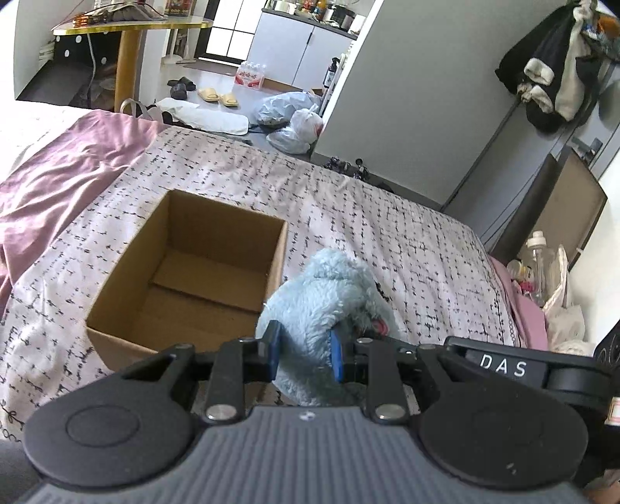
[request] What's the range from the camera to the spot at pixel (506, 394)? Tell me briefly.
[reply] The spot at pixel (506, 394) has a depth from the camera of 57 mm.
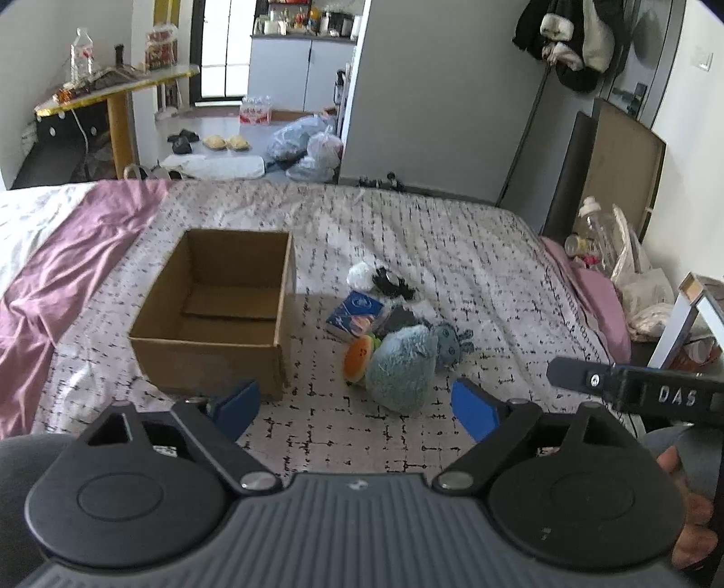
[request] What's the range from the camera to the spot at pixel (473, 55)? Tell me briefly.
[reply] The spot at pixel (473, 55) has a depth from the camera of 1207 mm.
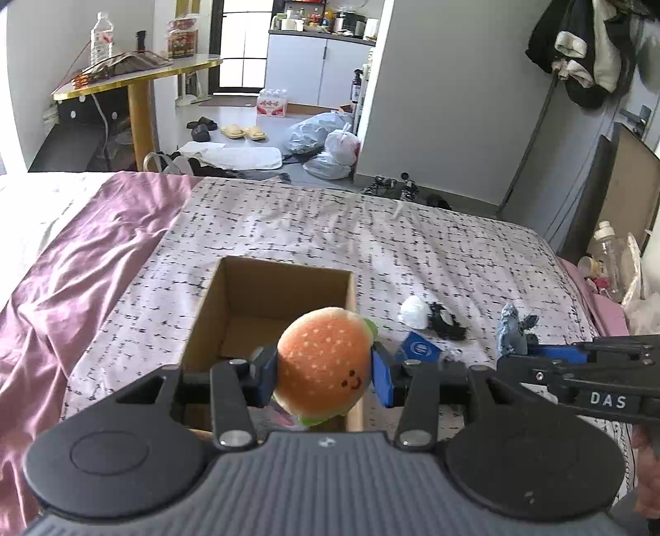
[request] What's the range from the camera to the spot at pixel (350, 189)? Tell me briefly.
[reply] The spot at pixel (350, 189) has a depth from the camera of 1574 mm.
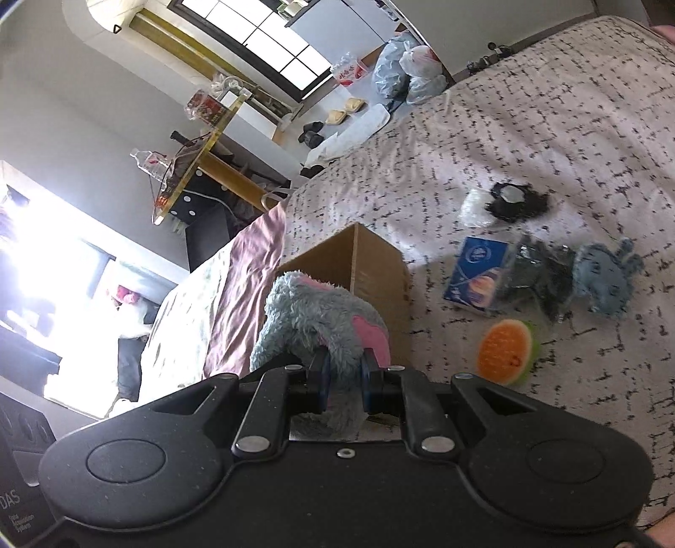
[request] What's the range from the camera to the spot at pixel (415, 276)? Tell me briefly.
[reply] The spot at pixel (415, 276) has a depth from the camera of 379 mm.
